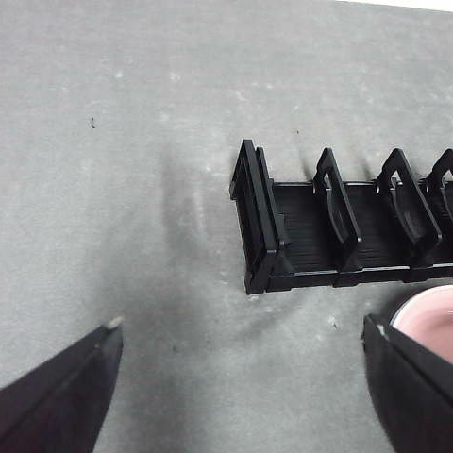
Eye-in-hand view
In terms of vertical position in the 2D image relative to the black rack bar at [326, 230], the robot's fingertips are further down.
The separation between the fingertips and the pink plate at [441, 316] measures 35 centimeters.
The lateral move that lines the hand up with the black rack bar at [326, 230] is 8 centimeters to the right.
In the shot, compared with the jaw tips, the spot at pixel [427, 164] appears higher.
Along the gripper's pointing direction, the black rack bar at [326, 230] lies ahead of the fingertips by 30 centimeters.
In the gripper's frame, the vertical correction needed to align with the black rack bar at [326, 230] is 9 centimeters down.
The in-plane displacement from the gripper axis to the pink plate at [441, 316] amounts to 19 centimeters to the right and 15 centimeters down.
